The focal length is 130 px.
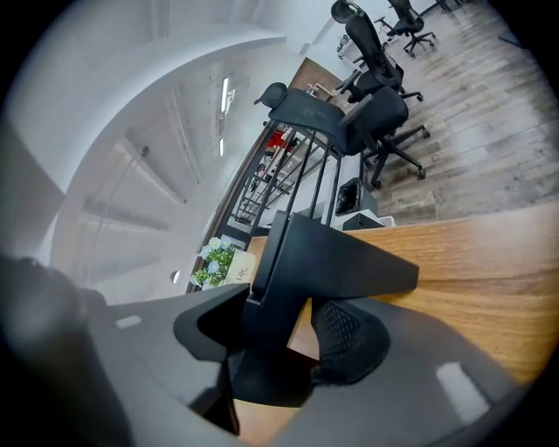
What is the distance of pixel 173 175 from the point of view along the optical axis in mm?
3338

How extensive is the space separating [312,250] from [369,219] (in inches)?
26.24

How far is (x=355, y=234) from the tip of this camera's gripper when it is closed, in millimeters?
106

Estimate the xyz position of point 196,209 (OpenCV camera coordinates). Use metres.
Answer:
(-3.482, -0.523, 4.901)

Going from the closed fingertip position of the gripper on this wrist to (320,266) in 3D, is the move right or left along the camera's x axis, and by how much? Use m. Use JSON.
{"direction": "right", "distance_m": 0.030}

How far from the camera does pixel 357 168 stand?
118.0 cm

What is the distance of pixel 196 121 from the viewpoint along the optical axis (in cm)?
278.3

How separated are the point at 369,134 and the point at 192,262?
6.43 m

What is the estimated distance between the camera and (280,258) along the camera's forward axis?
7.1 centimetres

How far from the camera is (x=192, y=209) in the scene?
483.0 cm

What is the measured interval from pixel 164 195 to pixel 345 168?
16.498ft

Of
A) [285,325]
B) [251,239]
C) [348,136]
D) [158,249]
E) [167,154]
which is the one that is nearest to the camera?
[285,325]

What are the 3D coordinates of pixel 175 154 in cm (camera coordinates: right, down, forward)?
(-299.0, -192.2, 292.1)

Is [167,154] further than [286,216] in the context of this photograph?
Yes

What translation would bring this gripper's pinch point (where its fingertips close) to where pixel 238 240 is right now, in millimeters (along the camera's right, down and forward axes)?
(-230, 49, 620)

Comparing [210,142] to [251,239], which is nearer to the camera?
[251,239]

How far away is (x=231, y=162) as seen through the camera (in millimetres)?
5384

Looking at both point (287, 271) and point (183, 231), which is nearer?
point (287, 271)

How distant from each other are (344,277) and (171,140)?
424.7cm

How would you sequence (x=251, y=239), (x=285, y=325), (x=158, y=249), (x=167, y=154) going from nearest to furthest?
(x=285, y=325) → (x=251, y=239) → (x=167, y=154) → (x=158, y=249)

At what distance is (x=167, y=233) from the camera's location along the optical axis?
438.1 cm

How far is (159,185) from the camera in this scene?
9.404 ft

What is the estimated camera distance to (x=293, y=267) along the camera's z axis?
0.07m

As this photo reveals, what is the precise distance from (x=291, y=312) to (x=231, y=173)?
6.17m

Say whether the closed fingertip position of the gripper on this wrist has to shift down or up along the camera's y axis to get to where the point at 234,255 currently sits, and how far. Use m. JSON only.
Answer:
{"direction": "down", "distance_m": 0.054}

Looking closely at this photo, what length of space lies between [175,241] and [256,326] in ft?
20.33

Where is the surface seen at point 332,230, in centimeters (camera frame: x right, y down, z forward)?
(3.0, 0.5, 7.4)
